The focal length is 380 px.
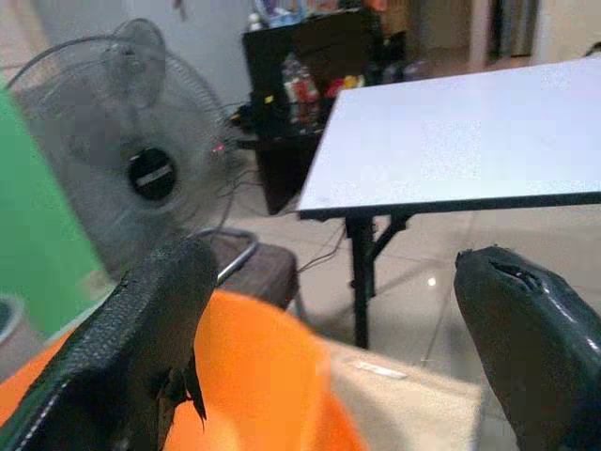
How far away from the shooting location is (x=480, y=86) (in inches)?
32.69

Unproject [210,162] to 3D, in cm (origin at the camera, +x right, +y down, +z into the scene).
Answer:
(-17.5, -12.6, 73.9)

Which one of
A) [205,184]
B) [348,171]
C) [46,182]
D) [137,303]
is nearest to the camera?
[137,303]

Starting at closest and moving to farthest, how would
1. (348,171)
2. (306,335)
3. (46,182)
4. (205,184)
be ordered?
(306,335) → (46,182) → (348,171) → (205,184)

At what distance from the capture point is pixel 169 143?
0.657 metres

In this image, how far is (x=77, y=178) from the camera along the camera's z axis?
0.563 m

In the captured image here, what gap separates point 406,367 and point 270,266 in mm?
604

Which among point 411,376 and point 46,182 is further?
point 46,182

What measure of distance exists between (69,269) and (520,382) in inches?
14.00

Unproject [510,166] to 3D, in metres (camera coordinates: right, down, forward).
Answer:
(0.257, -0.076, 0.476)

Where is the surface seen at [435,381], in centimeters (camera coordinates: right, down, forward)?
(8.0, 9.3, 23.4)

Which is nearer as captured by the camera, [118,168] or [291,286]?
[118,168]

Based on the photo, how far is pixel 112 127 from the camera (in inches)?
23.15

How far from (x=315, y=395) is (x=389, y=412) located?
7.3cm

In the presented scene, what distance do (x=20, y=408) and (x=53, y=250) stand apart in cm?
31.2

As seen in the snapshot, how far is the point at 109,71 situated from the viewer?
0.585m

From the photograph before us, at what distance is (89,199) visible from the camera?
581mm

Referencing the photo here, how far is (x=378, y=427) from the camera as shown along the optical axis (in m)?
0.215

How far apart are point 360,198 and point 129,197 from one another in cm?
37.7

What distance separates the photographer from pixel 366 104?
84.0cm

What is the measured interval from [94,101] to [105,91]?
0.025 meters

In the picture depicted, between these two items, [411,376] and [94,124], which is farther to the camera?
[94,124]

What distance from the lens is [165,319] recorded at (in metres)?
0.069
